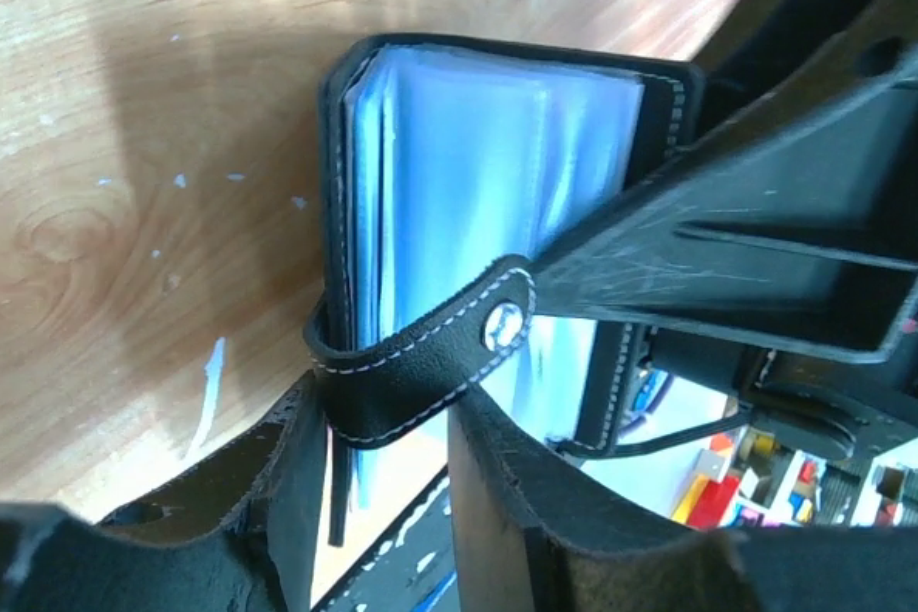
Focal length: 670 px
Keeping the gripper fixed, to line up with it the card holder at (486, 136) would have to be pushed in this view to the left.
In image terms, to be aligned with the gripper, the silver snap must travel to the left.
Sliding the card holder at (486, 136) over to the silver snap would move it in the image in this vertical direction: down.
